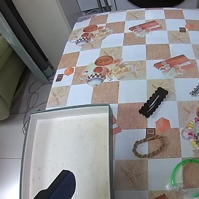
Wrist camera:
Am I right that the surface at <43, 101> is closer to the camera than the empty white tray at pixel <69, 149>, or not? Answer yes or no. no
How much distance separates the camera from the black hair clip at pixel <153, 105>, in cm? 36.1 cm
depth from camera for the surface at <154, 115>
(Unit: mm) 354 mm
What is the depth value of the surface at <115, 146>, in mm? 345 mm
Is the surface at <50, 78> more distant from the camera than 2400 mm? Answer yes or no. no
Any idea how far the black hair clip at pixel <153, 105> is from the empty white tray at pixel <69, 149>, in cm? 20.9 cm
